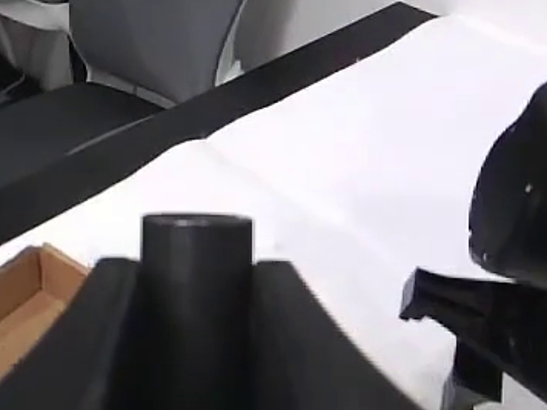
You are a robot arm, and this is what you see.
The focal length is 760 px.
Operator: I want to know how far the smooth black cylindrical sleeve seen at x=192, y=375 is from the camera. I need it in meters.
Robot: Close to 0.107 m.
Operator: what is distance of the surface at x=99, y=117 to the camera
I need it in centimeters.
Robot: 128.4 cm from the camera.
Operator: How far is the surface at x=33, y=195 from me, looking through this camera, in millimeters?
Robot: The surface at x=33, y=195 sits about 660 mm away.
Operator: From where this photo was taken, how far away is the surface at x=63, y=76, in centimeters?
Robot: Around 185.8 cm.
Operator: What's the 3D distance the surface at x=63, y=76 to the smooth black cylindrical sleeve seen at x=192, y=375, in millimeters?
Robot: It comes to 1858 mm.
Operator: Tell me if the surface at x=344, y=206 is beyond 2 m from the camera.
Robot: No.
